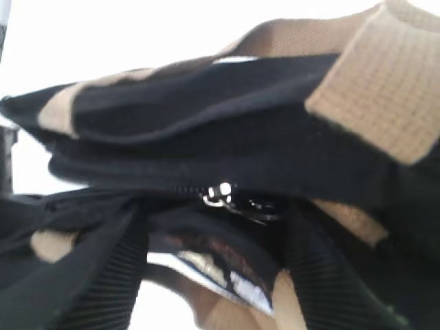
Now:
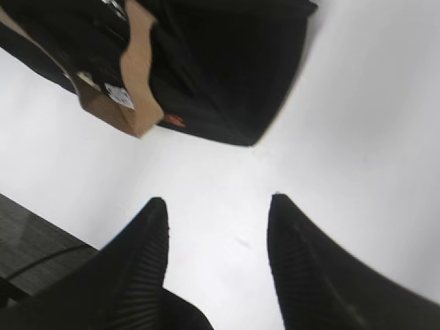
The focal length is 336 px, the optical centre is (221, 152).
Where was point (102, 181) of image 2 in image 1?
out of view
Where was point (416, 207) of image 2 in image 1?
out of view
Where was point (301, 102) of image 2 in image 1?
out of view
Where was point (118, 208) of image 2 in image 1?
out of view
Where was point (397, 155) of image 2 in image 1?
out of view
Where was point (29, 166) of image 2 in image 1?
out of view
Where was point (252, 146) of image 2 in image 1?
out of view
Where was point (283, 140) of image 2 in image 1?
out of view
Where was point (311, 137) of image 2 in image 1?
out of view
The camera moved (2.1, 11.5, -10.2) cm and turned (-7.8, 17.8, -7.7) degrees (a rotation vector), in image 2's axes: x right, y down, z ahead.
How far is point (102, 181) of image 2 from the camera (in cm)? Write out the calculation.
Same point in image 1: out of view, so can't triangulate
Depth by eye ≈ 40.6 cm
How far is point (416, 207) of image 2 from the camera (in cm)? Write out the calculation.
Same point in image 1: out of view, so can't triangulate
Depth by eye ≈ 30.6 cm
